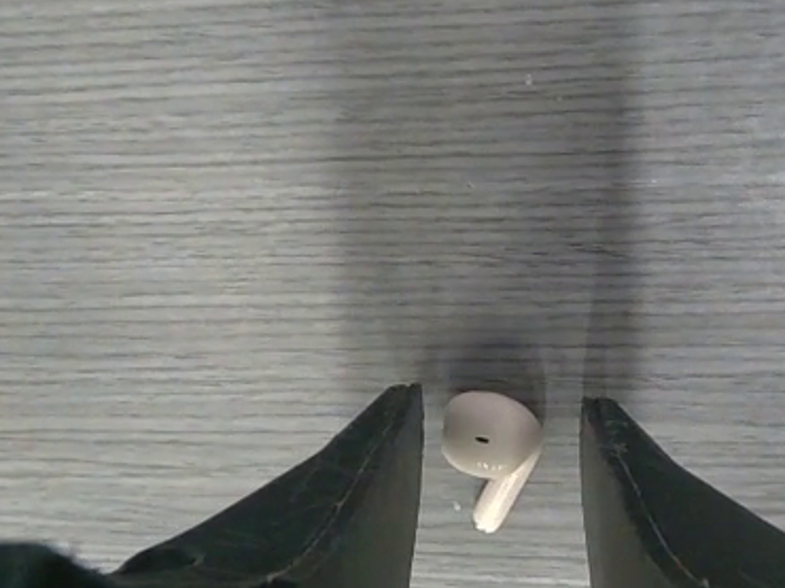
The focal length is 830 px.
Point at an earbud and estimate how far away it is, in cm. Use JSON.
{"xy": [493, 434], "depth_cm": 14.8}
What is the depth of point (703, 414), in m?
0.15
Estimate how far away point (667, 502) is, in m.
0.09
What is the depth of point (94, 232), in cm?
14.7
